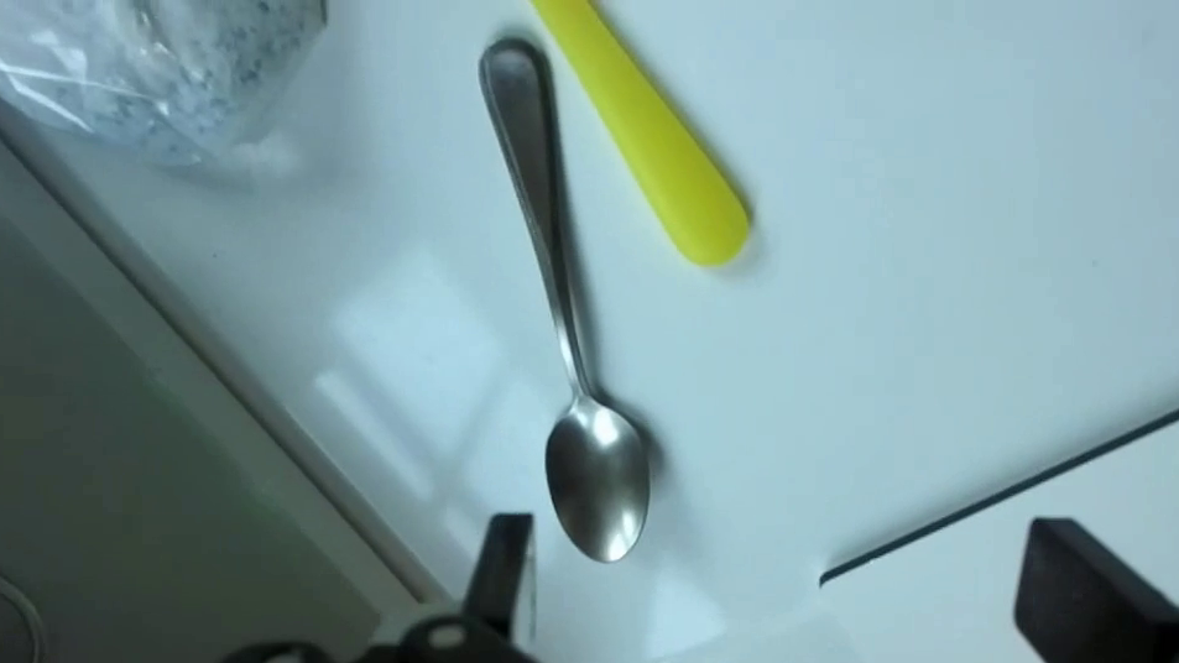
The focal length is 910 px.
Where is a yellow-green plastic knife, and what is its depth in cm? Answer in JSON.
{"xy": [699, 208], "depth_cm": 26.5}
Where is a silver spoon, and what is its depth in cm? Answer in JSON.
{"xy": [600, 480], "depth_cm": 30.9}
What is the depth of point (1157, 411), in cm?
28.3
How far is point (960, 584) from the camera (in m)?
0.315
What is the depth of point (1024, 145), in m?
0.251
